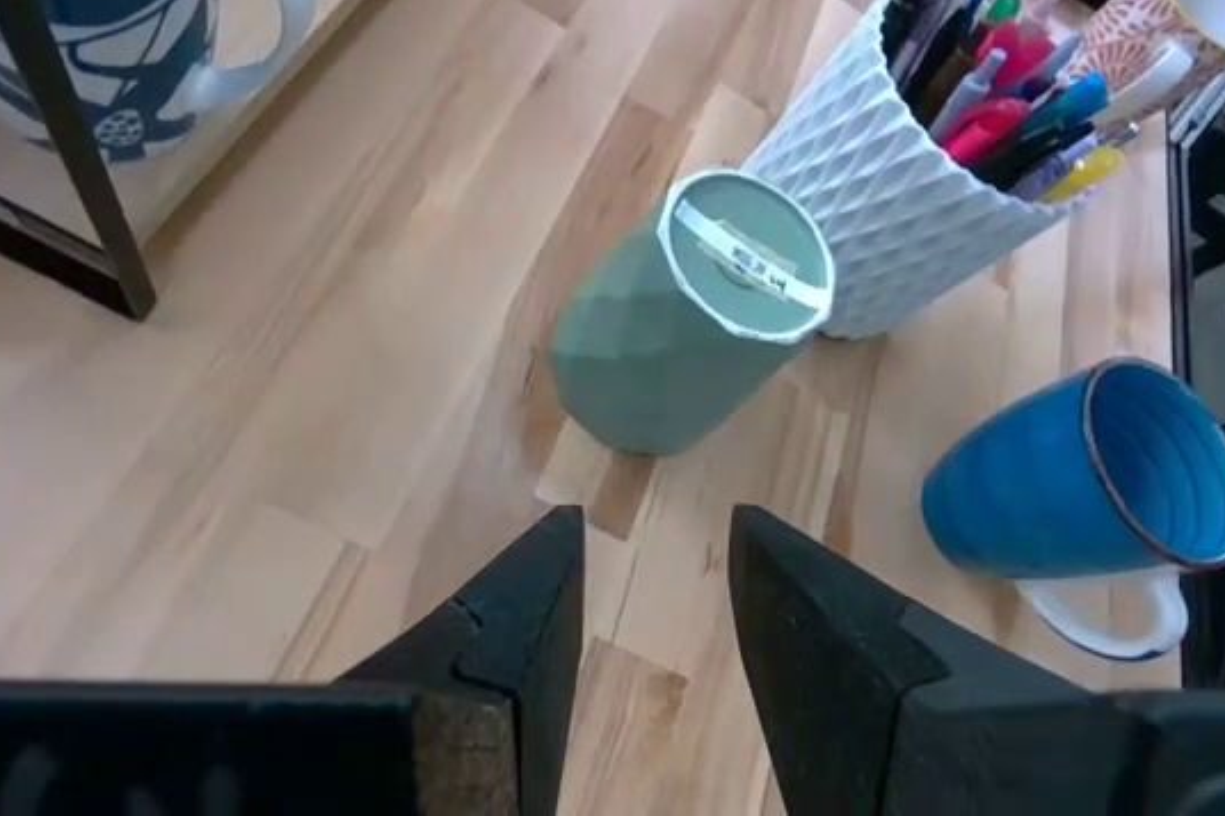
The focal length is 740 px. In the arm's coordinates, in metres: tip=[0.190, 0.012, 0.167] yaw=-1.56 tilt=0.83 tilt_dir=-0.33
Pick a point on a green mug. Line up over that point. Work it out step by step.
Green mug: at (702, 305)
Going straight down, the gripper lands at: (460, 659)
Gap right in the picture: about 0.054 m
Gap up in the picture: about 0.101 m
Picture right, in the arm's axes = (cos(yaw), sin(yaw)) = (cos(-1.56), sin(-1.56)) = (0.011, -1.000)
Picture up, in the arm's axes = (-sin(yaw), cos(yaw)) = (1.000, 0.011)
Move = gap right * picture right + gap up * picture up = 0.054 * (0.011, -1.000) + 0.101 * (1.000, 0.011) = (0.102, -0.053) m
Goal = tip + move = (0.190, 0.012) + (0.102, -0.053) = (0.292, -0.041) m
Length of the move = sqrt(0.102^2 + (-0.053)^2) = 0.115 m
Lined up already (within 0.02 m)? 0.115 >= 0.02, so no
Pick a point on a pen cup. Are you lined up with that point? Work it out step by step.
Pen cup: at (922, 225)
Going straight down, the gripper lands at: (460, 659)
Gap right in the picture: about 0.160 m
Gap up in the picture: about 0.163 m
Picture right, in the arm's axes = (cos(yaw), sin(yaw)) = (cos(-1.56), sin(-1.56)) = (0.011, -1.000)
Picture up, in the arm's axes = (-sin(yaw), cos(yaw)) = (1.000, 0.011)
Move = gap right * picture right + gap up * picture up = 0.160 * (0.011, -1.000) + 0.163 * (1.000, 0.011) = (0.165, -0.158) m
Goal = tip + move = (0.190, 0.012) + (0.165, -0.158) = (0.355, -0.146) m
Length of the move = sqrt(0.165^2 + (-0.158)^2) = 0.228 m
Lined up (within 0.02 m)? 0.228 >= 0.02, so no
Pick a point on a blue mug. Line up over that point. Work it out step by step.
Blue mug: at (1089, 485)
Going straight down, the gripper lands at: (460, 659)
Gap right in the picture: about 0.218 m
Gap up in the picture: about 0.059 m
Picture right, in the arm's axes = (cos(yaw), sin(yaw)) = (cos(-1.56), sin(-1.56)) = (0.011, -1.000)
Picture up, in the arm's axes = (-sin(yaw), cos(yaw)) = (1.000, 0.011)
Move = gap right * picture right + gap up * picture up = 0.218 * (0.011, -1.000) + 0.059 * (1.000, 0.011) = (0.061, -0.217) m
Goal = tip + move = (0.190, 0.012) + (0.061, -0.217) = (0.251, -0.205) m
Length of the move = sqrt(0.061^2 + (-0.217)^2) = 0.225 m
Lined up already (within 0.02 m)? 0.225 >= 0.02, so no
